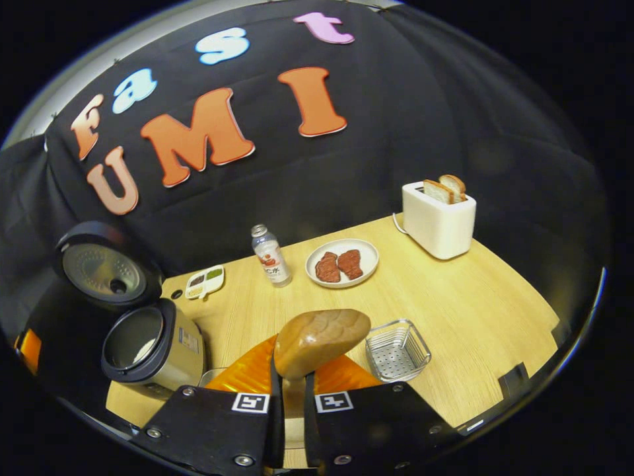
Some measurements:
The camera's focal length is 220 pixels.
Depth estimate for point (236, 102), please. Use centimeters. Just the number.
Answer: 50.2
Between point (266, 169) and point (245, 102), how far is it in centimeters? Just the number.
Answer: 27.1
Depth estimate for point (245, 102), please. Use centimeters. Just the number.
Answer: 51.0
How far off is point (266, 169) from whoever took this picture in centimeters? Just the number.
Answer: 64.2
between point (191, 373) and point (317, 231) which is further from camera
Answer: point (317, 231)
How far into the scene is point (282, 181), counting from the camera in centimeters? Just the number.
Answer: 67.3
How far is point (358, 211) from me, looking through this camera in centimeters? Just the number.
Answer: 77.1
